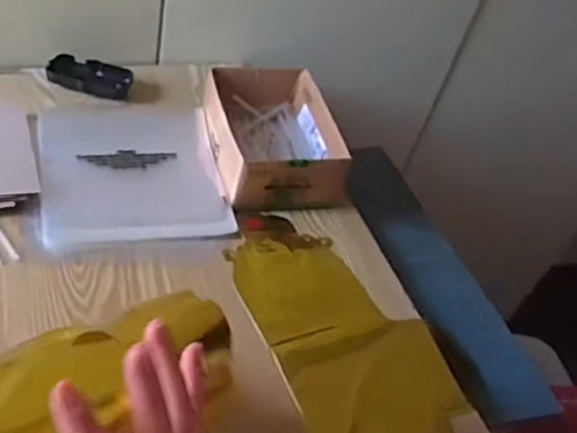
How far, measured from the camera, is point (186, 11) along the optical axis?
925mm

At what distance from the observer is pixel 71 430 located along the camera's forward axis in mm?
242

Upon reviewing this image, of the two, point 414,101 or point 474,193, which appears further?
point 474,193

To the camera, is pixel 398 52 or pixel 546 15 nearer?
pixel 398 52

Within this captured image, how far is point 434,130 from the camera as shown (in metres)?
1.913

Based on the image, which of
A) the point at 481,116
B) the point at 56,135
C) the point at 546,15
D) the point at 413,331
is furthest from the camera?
the point at 481,116

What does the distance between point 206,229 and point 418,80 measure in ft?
1.826

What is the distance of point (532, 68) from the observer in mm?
1703

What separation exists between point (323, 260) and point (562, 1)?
1123mm

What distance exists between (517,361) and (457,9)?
0.579 m

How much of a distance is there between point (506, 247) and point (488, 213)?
0.104 m

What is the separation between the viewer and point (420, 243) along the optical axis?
2.679ft

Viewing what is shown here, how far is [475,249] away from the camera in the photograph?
2.019 m

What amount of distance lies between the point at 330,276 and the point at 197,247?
14.2 centimetres

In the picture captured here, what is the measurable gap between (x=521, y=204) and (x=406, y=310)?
1.307m

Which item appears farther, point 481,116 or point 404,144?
point 481,116

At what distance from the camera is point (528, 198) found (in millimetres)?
1899

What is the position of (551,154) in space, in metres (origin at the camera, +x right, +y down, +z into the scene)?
(0.615, -0.142, 1.801)

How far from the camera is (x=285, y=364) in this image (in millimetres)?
616

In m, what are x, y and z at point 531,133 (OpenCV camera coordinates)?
(0.563, -0.192, 1.790)

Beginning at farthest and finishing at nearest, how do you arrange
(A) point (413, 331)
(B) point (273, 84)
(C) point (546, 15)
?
(C) point (546, 15), (B) point (273, 84), (A) point (413, 331)

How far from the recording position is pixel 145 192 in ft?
2.440

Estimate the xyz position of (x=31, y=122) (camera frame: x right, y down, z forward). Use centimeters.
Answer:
(-30.3, -11.2, 75.4)
